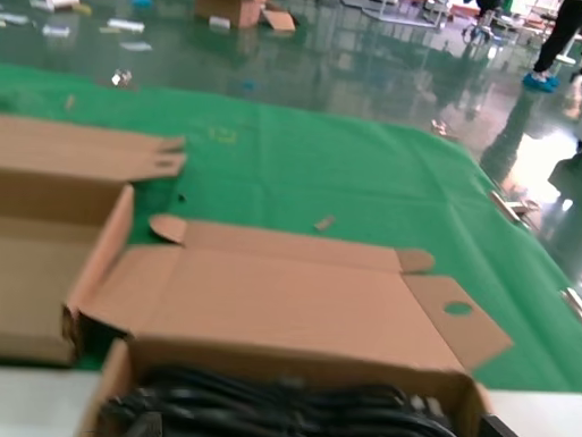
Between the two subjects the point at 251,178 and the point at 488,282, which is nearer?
the point at 488,282

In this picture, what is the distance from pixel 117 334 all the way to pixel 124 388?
77 millimetres

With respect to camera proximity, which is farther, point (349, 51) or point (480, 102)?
point (349, 51)

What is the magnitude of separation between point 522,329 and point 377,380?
22.3 cm

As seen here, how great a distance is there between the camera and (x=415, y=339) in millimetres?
343

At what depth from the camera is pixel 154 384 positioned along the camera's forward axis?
29.1 cm

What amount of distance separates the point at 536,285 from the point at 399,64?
4.544 meters

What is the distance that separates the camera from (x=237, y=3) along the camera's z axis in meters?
4.024

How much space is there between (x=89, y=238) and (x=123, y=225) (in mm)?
50

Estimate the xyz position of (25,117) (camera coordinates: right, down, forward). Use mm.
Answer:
(-369, -140, 621)

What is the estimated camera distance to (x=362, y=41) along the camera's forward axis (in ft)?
16.629

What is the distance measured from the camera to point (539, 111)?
4200mm

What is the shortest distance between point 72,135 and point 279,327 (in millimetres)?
440

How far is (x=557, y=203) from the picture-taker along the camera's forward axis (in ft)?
8.849

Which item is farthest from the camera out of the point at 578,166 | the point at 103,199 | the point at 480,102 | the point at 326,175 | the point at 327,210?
the point at 480,102

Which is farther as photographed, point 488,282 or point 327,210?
point 327,210

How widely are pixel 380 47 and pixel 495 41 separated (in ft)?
8.290

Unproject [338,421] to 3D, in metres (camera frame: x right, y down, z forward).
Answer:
(0.028, 0.121, 0.260)

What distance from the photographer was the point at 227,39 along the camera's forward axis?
4067 millimetres

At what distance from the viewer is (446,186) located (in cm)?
68.2

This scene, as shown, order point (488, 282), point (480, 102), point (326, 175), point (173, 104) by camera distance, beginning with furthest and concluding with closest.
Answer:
point (480, 102)
point (173, 104)
point (326, 175)
point (488, 282)

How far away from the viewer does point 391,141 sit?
0.790m

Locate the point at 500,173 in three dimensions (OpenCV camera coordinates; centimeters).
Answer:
(139.3, -30.0, 294.3)
